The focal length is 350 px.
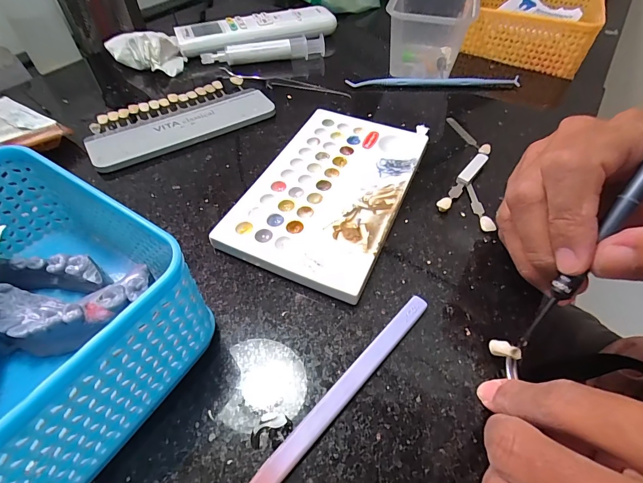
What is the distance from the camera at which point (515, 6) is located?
42.3 cm

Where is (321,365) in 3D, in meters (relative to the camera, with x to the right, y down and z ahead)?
(0.000, 0.059, 0.169)

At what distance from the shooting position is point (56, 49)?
0.381 m

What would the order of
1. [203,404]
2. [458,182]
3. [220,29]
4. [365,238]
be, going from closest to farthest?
1. [203,404]
2. [365,238]
3. [458,182]
4. [220,29]

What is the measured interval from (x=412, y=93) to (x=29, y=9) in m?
0.386

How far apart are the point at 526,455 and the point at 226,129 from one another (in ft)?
0.907

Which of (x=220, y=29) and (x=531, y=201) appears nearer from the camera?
(x=531, y=201)

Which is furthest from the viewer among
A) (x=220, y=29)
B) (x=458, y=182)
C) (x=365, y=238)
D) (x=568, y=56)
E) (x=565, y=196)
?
(x=220, y=29)

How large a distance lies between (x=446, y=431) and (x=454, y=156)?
7.75 inches

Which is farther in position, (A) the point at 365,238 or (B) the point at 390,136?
(B) the point at 390,136

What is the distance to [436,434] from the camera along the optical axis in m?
0.150

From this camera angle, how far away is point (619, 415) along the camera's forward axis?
0.100 meters

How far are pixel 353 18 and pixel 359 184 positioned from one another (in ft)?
1.336

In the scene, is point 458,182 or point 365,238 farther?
point 458,182

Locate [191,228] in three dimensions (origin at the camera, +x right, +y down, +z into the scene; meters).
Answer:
(-0.083, -0.009, 0.224)

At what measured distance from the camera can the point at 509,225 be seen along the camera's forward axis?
17.2 centimetres

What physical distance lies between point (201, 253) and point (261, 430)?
0.350 ft

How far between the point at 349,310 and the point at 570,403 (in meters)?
0.100

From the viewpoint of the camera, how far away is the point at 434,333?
17.9 centimetres

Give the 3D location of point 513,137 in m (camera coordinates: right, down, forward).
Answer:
(0.156, -0.084, 0.285)

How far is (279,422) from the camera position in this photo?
15.3 cm

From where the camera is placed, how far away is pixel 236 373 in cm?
16.6

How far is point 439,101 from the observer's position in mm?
324
